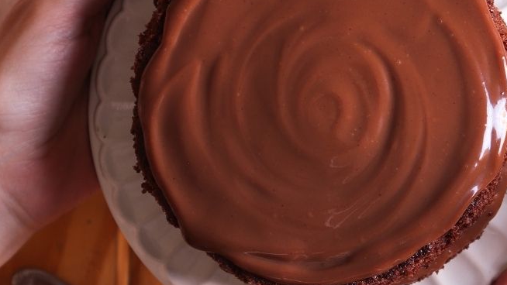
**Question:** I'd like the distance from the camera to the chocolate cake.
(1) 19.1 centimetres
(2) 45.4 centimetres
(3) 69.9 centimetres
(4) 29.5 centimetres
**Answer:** 2

